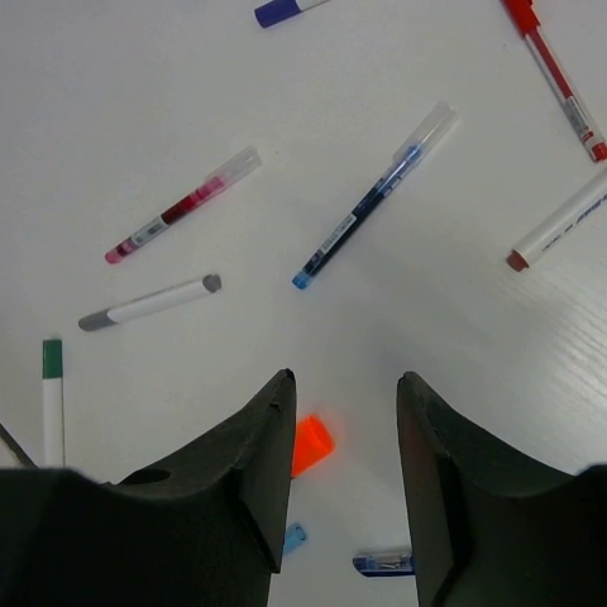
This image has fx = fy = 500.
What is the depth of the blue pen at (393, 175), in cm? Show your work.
Real size ≈ 14.1 cm
Opposite edges: (300, 288), (450, 108)
Size in pixels = sqrt((450 - 300)^2 + (288 - 108)^2) = 234 px
Depth = focal length * real size / size in pixels = 500 * 14.1 / 234 = 30.1 cm
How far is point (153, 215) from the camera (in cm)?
36.2
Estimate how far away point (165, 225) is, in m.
0.353
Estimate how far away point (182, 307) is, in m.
0.351
